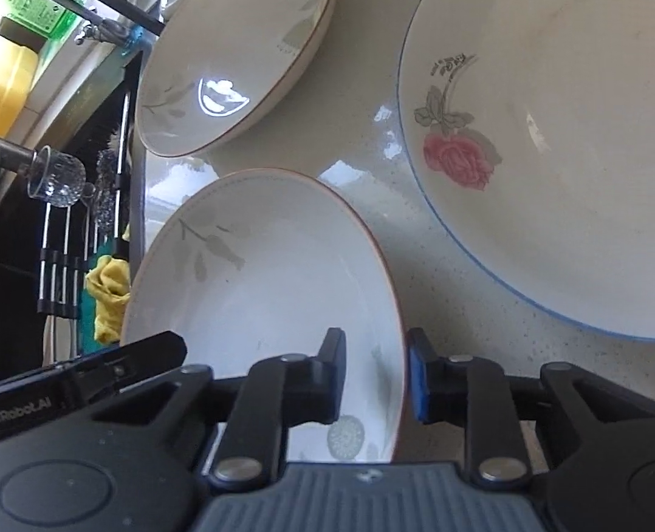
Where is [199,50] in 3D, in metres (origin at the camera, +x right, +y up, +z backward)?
(-0.105, 0.167, -0.316)

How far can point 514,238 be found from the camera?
148 mm

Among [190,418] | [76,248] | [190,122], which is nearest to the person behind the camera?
[190,418]

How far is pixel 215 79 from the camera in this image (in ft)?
1.012

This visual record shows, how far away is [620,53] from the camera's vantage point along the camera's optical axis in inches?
5.66

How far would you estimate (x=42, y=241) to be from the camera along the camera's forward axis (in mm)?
512

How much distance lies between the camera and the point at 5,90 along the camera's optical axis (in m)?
0.545

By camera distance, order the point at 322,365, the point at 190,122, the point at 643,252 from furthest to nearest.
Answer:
the point at 190,122, the point at 643,252, the point at 322,365

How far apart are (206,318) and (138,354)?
0.066m

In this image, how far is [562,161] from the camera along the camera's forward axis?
15.5 centimetres

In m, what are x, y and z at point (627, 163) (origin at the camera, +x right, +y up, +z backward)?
(0.113, 0.037, -0.140)

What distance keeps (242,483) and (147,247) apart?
29.1 cm

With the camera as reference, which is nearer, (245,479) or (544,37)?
(245,479)

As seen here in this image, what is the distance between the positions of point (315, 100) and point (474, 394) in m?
0.207

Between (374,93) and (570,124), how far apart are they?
10.6cm

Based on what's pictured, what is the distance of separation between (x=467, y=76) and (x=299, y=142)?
0.344 ft

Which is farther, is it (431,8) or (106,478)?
(431,8)

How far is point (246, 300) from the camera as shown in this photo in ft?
0.791

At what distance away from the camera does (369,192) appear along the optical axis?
0.213 meters

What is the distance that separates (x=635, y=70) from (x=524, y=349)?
12.5 centimetres

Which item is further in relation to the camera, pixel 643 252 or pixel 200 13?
pixel 200 13

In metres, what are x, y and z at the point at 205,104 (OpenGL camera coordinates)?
(-0.092, 0.117, -0.307)

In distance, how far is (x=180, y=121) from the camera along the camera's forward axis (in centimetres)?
30.0
